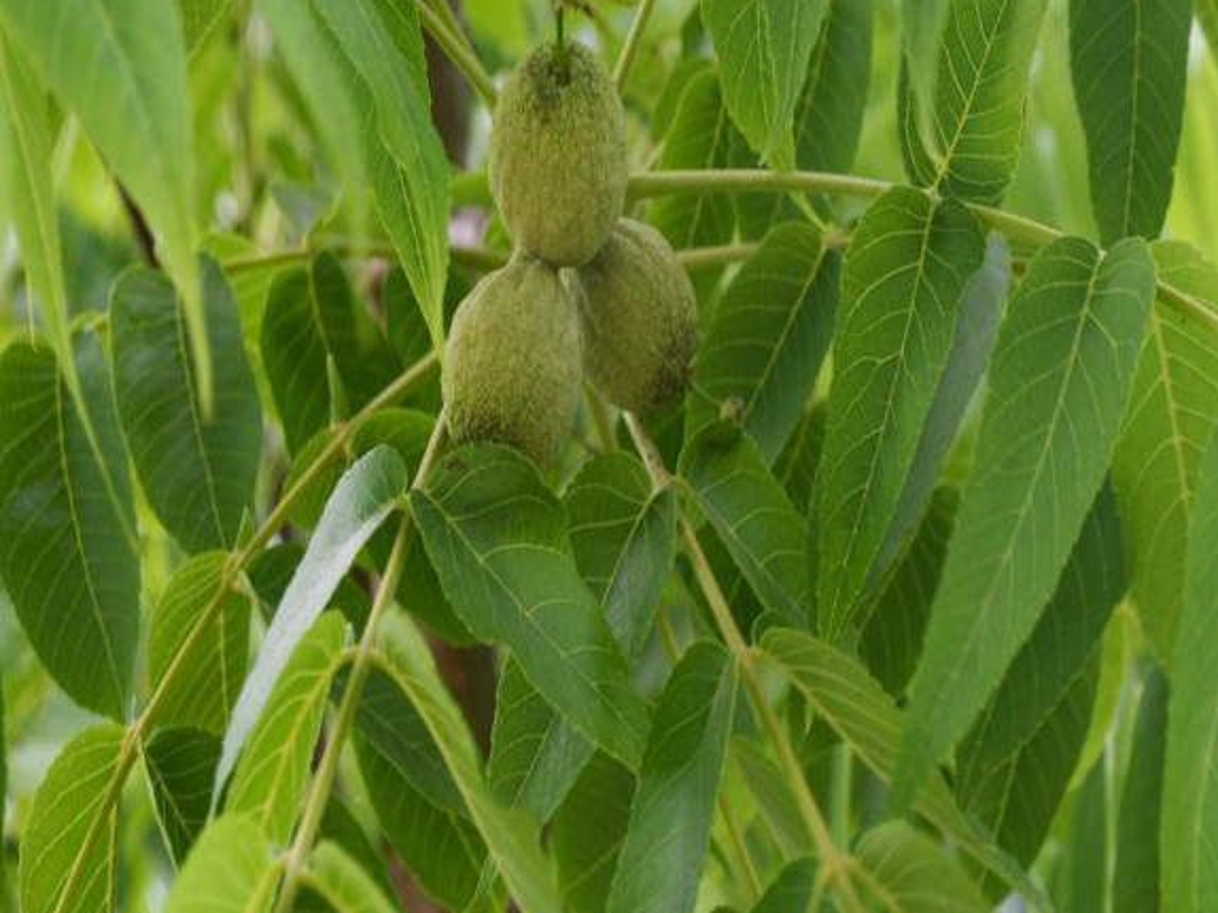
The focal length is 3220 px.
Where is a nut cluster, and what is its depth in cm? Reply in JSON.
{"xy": [567, 270], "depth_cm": 80.0}
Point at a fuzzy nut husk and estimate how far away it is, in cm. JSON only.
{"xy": [559, 156], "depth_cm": 76.7}
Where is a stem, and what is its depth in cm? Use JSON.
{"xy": [206, 627], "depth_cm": 77.0}
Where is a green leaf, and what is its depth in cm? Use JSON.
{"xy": [351, 28], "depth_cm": 63.9}
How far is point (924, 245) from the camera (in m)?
0.73
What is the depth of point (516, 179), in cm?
76.9
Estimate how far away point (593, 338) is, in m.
0.79
